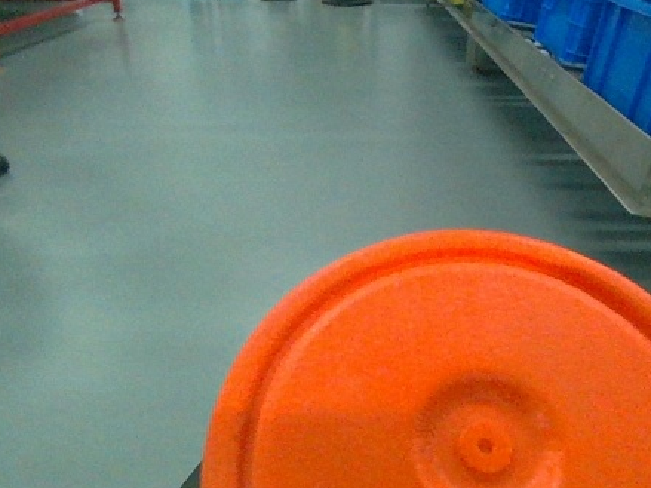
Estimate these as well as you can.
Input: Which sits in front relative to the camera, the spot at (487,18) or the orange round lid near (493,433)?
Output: orange round lid near (493,433)
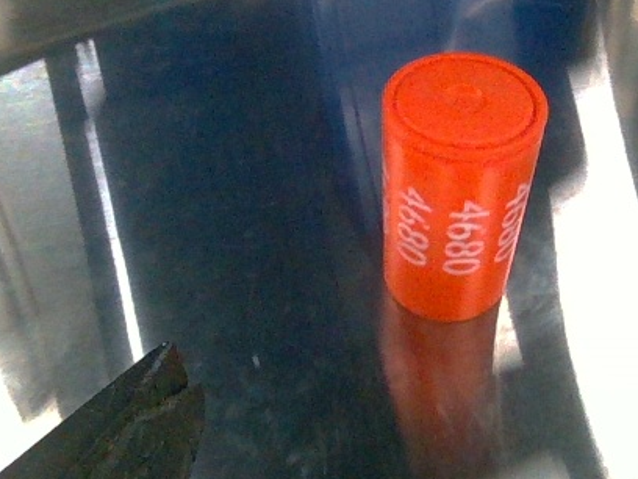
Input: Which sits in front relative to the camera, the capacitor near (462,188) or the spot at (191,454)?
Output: spot at (191,454)
